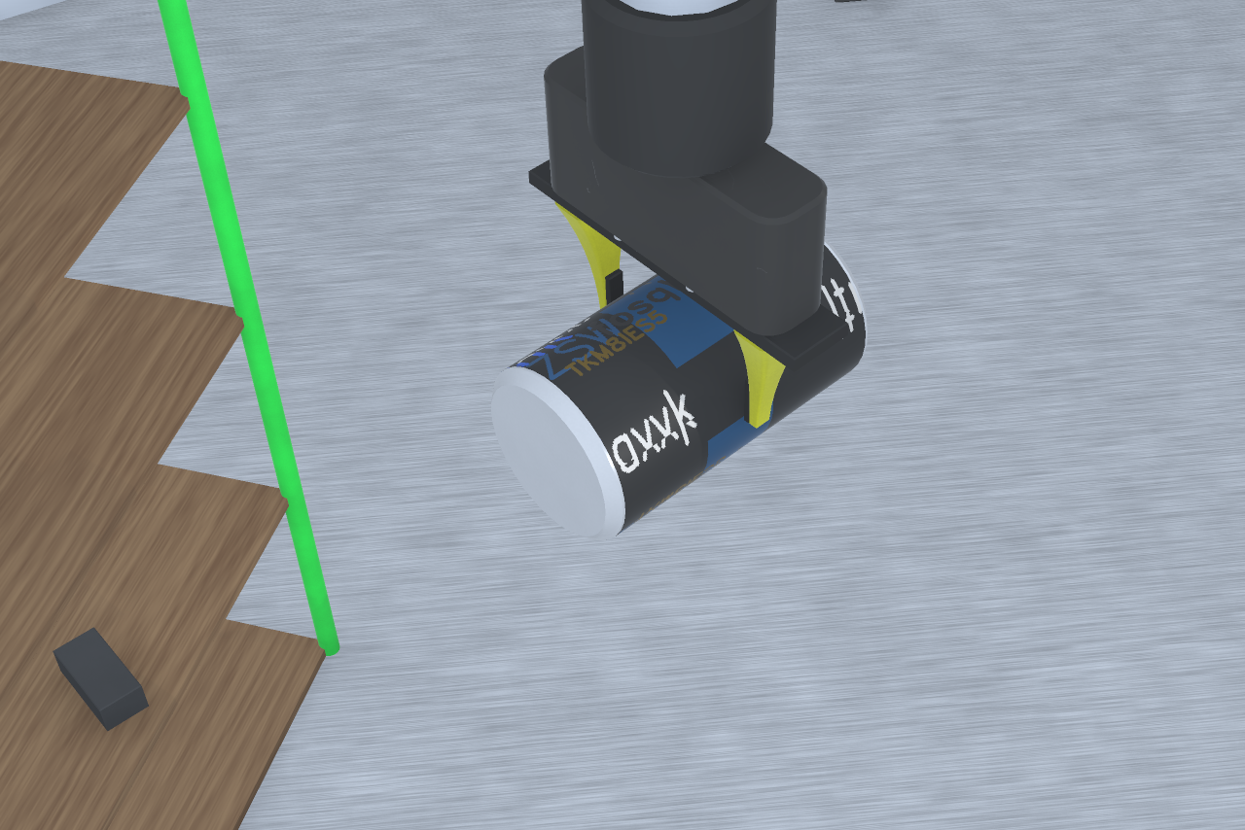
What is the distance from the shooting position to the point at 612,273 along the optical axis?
663mm

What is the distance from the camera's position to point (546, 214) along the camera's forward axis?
2079 millimetres

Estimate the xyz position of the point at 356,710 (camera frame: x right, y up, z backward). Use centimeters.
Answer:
(-22.4, -25.0, -162.4)

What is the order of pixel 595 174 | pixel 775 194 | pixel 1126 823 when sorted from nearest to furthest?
pixel 775 194 < pixel 595 174 < pixel 1126 823

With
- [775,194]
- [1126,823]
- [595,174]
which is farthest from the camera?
[1126,823]

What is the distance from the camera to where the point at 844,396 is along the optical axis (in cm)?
186.4

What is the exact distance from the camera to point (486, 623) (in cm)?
168.5

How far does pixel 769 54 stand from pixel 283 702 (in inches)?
46.10

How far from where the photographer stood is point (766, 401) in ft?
2.062

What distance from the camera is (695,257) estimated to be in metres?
0.589

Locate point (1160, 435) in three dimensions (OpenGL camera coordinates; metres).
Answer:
(0.505, -0.020, -1.808)

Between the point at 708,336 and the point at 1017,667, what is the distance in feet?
3.506

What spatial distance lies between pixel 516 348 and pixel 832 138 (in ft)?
1.548

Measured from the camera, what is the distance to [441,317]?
1970 mm

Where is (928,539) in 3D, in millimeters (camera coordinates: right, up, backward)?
(275, -112, -1730)

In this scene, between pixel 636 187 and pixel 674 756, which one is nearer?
pixel 636 187

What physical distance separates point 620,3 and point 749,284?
93 mm

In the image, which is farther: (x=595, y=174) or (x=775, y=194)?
(x=595, y=174)

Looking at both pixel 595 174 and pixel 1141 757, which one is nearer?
pixel 595 174

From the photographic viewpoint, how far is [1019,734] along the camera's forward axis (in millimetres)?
1579

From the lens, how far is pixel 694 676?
163.4cm

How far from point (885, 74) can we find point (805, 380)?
1642 millimetres

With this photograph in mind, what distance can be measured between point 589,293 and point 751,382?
4.497 feet
